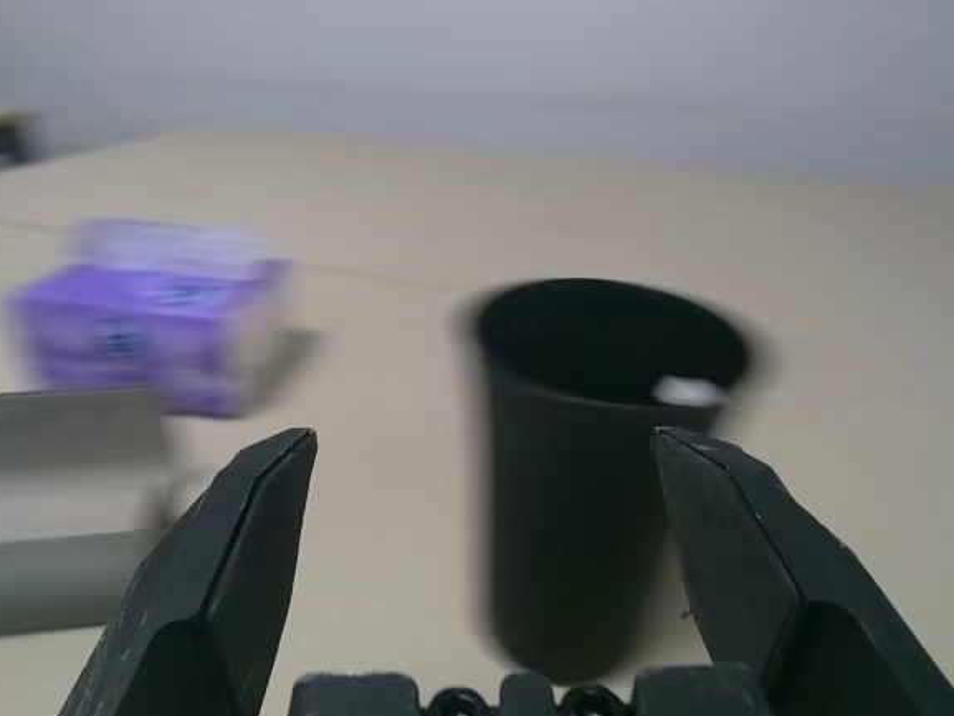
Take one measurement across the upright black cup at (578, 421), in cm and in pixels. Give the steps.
Real size ≈ 12.7 cm
Opposite edges: (492, 629), (635, 286)
Size in the image = √((635 − 492)² + (629 − 286)²) = 372 px
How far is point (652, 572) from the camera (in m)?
0.198
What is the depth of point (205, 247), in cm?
36.5
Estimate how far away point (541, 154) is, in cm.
98.2
